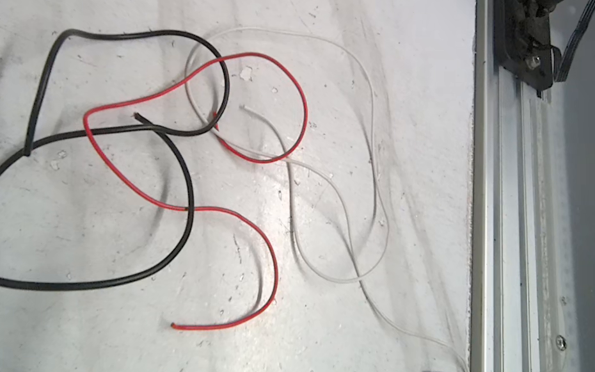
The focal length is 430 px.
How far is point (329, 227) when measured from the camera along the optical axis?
0.795 feet

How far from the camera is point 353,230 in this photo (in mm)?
251

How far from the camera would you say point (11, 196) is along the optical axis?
16.0 cm

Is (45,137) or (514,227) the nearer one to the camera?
(45,137)

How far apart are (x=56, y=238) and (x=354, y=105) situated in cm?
18.0

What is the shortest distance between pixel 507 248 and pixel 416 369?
124 mm

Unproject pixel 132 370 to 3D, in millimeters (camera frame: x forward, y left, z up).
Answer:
(174, 67, -69)

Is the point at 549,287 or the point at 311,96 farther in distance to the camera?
the point at 549,287

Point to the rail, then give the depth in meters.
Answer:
(494,173), 0.341 meters

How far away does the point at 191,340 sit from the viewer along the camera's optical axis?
18.9 centimetres

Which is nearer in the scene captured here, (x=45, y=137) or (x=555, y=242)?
(x=45, y=137)

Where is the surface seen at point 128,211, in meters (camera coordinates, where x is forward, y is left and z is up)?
(0.183, 0.073, -0.010)

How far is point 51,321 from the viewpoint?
0.528 feet

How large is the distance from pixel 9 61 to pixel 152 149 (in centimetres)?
6.6

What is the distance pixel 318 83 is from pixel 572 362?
274 millimetres

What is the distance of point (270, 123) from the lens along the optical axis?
0.764 ft

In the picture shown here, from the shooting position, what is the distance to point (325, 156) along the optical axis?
0.822 ft

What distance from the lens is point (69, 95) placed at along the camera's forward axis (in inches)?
7.01
